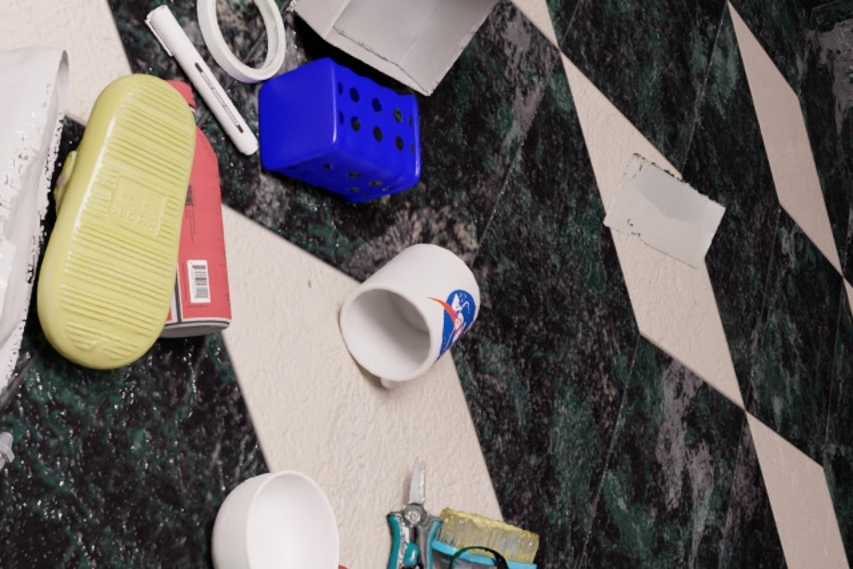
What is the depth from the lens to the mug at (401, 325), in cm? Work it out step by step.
Edges: (357, 364), (462, 259)
Actual size across the view ≈ 12.9 cm
Size in the image = √((462 - 357)² + (364 - 259)²) = 148 px
Focal length ≈ 1220 px
Distance = focal length · actual size / size in the image = 1220 · 12.9 / 148 = 106.3 cm
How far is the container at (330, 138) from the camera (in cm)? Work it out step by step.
Edges: (259, 129), (419, 129)
Actual size across the view ≈ 13.3 cm
Size in the image = 419 - 259 = 160 px
Distance = focal length · actual size / size in the image = 1220 · 13.3 / 160 = 101.4 cm
